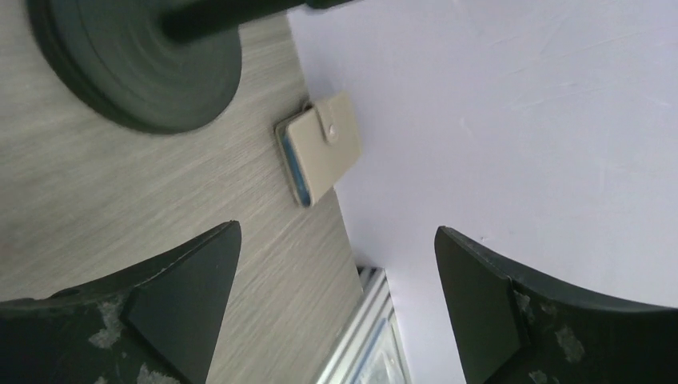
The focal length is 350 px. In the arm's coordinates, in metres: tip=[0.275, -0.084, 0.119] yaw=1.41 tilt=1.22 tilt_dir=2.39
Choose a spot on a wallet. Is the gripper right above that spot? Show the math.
Wallet: at (318, 139)
Spot straight below the gripper: (176, 220)
Offset right in the image ≈ 0.126 m
Offset up in the image ≈ 0.067 m
Image right, in the arm's axes = (cos(yaw), sin(yaw)) = (cos(1.41), sin(1.41)) = (0.160, 0.987)
Image up, in the arm's axes = (-sin(yaw), cos(yaw)) = (-0.987, 0.160)
Move = offset right · image right + offset up · image up = 0.126 · (0.160, 0.987) + 0.067 · (-0.987, 0.160) = (-0.046, 0.135) m
New position = tip + move = (0.275, -0.084) + (-0.046, 0.135) = (0.229, 0.051) m
Distance to move = √((-0.046)² + 0.135²) = 0.143 m
Lined up (within 0.02 m)? 0.143 ≥ 0.02, so no
